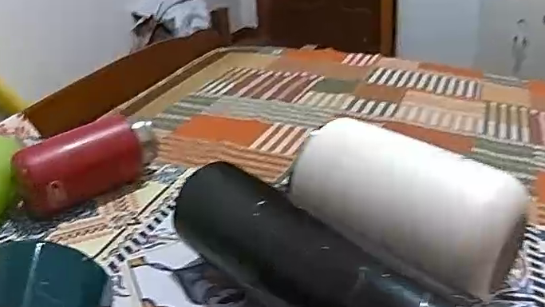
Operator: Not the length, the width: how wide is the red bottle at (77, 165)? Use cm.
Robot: The estimated width of the red bottle at (77, 165) is 6.1 cm.
